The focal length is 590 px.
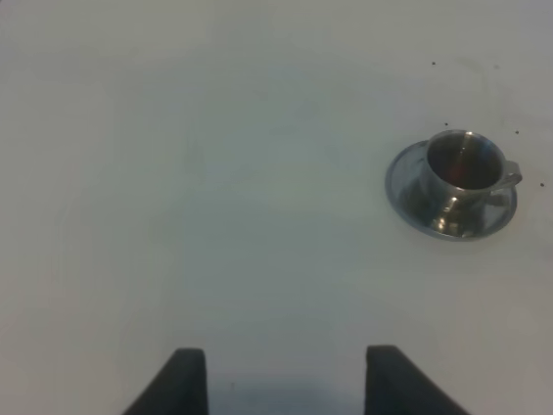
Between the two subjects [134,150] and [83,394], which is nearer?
[83,394]

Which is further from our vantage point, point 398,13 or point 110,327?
point 398,13

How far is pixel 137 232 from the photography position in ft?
1.33

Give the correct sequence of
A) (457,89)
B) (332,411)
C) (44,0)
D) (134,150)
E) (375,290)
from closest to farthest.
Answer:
(332,411) → (375,290) → (134,150) → (457,89) → (44,0)

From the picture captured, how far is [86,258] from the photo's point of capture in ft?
1.28

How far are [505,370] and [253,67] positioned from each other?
12.17 inches

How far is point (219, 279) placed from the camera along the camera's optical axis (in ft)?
1.26

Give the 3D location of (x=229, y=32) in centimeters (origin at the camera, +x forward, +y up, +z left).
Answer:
(53.6, 15.7, 4.2)

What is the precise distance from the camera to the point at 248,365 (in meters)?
0.35

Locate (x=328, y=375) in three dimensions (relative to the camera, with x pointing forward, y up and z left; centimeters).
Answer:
(34.9, -9.9, -3.1)

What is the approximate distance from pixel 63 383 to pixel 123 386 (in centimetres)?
3.5

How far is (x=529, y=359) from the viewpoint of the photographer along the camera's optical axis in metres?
0.36

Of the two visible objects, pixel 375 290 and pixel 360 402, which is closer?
pixel 360 402

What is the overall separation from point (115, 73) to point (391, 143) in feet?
0.77

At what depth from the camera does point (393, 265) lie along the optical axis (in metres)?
0.40

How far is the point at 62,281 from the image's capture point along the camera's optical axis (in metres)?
0.38

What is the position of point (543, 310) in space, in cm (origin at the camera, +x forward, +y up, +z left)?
(38.1, -6.6, -17.0)

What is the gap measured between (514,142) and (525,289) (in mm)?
134

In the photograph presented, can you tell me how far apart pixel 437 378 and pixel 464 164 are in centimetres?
14.6

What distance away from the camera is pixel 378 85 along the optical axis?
0.50m

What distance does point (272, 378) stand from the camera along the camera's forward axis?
347 millimetres

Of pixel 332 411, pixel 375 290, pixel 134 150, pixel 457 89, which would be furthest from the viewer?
pixel 457 89

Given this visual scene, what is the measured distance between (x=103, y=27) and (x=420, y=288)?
0.35 m
